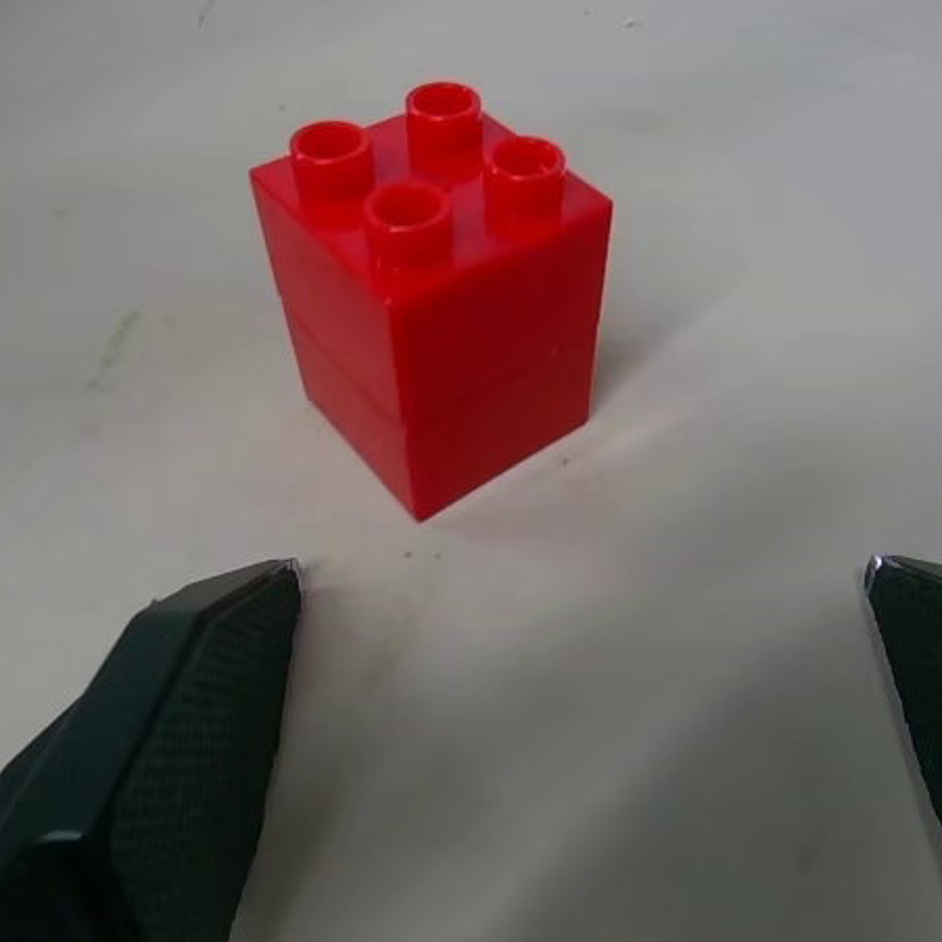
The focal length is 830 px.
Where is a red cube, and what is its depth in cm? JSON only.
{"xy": [435, 312], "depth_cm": 8.5}
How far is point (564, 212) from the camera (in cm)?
9.0
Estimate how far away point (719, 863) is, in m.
0.082
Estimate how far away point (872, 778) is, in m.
0.086
